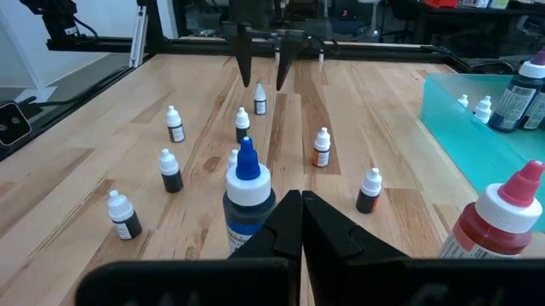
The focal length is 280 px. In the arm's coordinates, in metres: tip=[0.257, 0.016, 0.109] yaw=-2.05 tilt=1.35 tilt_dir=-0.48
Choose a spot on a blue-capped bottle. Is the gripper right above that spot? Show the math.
Blue-capped bottle: pixel (249, 195)
Where the gripper would land: below the picture
Offset right in the picture ≈ -0.027 m
Offset up in the picture ≈ 0.043 m
Picture right, in the arm's axes = (cos(yaw), sin(yaw)) = (cos(-2.05), sin(-2.05)) = (-0.461, -0.887)
Picture up, in the arm's axes = (-sin(yaw), cos(yaw)) = (0.887, -0.461)
Move = offset right · picture right + offset up · picture up = -0.027 · (-0.461, -0.887) + 0.043 · (0.887, -0.461) = (0.051, 0.004) m
Target = tip + move = (0.257, 0.016) + (0.051, 0.004) = (0.308, 0.020) m
Distance to move = √(0.051² + 0.004²) = 0.051 m
Lined up (within 0.02 m)? 0.051 ≥ 0.02, so no
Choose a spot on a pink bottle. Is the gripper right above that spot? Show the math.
Pink bottle: pixel (490, 235)
Where the gripper would land: below the picture
Offset right in the picture ≈ 0.112 m
Offset up in the picture ≈ 0.025 m
Picture right, in the arm's axes = (cos(yaw), sin(yaw)) = (cos(-2.05), sin(-2.05)) = (-0.461, -0.887)
Picture up, in the arm's axes = (-sin(yaw), cos(yaw)) = (0.887, -0.461)
Move = offset right · picture right + offset up · picture up = 0.112 · (-0.461, -0.887) + 0.025 · (0.887, -0.461) = (-0.029, -0.111) m
Target = tip + move = (0.257, 0.016) + (-0.029, -0.111) = (0.228, -0.095) m
Distance to move = √((-0.029)² + (-0.111)²) = 0.115 m
Lined up (within 0.02 m)? 0.115 ≥ 0.02, so no
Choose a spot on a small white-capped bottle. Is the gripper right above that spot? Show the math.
Small white-capped bottle: pixel (322, 144)
Where the gripper would land: below the picture
Offset right in the picture ≈ 0.040 m
Offset up in the picture ≈ 0.190 m
Picture right, in the arm's axes = (cos(yaw), sin(yaw)) = (cos(-2.05), sin(-2.05)) = (-0.461, -0.887)
Picture up, in the arm's axes = (-sin(yaw), cos(yaw)) = (0.887, -0.461)
Move = offset right · picture right + offset up · picture up = 0.040 · (-0.461, -0.887) + 0.190 · (0.887, -0.461) = (0.150, -0.123) m
Target = tip + move = (0.257, 0.016) + (0.150, -0.123) = (0.407, -0.107) m
Distance to move = √(0.150² + (-0.123)²) = 0.194 m
Lined up (within 0.02 m)? 0.194 ≥ 0.02, so no
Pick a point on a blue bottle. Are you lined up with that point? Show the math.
Blue bottle: pixel (526, 83)
Where the gripper would land: below the picture
Offset right in the picture ≈ 0.322 m
Offset up in the picture ≈ 0.280 m
Picture right, in the arm's axes = (cos(yaw), sin(yaw)) = (cos(-2.05), sin(-2.05)) = (-0.461, -0.887)
Picture up, in the arm's axes = (-sin(yaw), cos(yaw)) = (0.887, -0.461)
Move = offset right · picture right + offset up · picture up = 0.322 · (-0.461, -0.887) + 0.280 · (0.887, -0.461) = (0.100, -0.415) m
Target = tip + move = (0.257, 0.016) + (0.100, -0.415) = (0.357, -0.399) m
Distance to move = √(0.100² + (-0.415)²) = 0.427 m
Lined up (within 0.02 m)? 0.427 ≥ 0.02, so no
